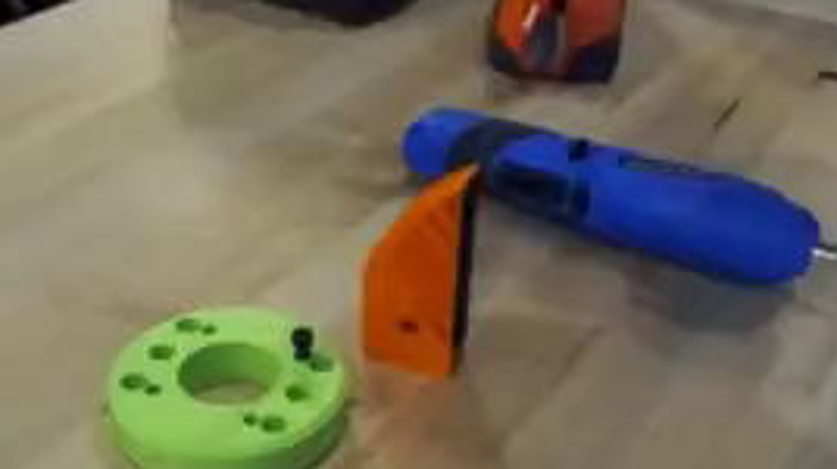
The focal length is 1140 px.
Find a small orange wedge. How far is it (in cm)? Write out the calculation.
Pixel: (420, 276)
Edge pixels: (364, 262), (469, 274)
Span in the image = sqrt((469 - 364)**2 + (274 - 262)**2) = 106 px
True span ~ 4.2 cm
Distance from the camera = focal length * true span / span in the image = 1140 * 4.2 / 106 = 45.2 cm
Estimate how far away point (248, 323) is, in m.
0.45
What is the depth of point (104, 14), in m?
0.74
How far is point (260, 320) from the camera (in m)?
0.45
